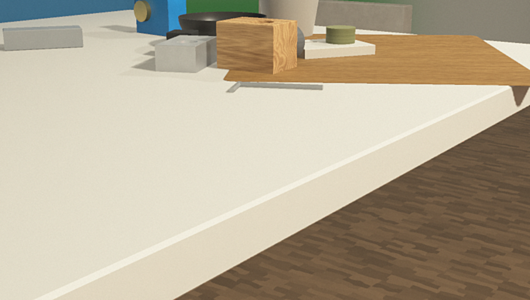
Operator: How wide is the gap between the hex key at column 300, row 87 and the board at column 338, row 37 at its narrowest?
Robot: around 5.9 in
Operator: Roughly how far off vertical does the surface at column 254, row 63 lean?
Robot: around 0°
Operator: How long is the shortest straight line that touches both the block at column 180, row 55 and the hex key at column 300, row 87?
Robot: around 2.9 in
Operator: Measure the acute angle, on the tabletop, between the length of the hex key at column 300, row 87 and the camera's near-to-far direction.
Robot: around 79°
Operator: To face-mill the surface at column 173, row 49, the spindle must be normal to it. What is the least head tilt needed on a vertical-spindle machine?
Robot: around 90°
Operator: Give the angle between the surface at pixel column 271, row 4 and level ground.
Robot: around 81°
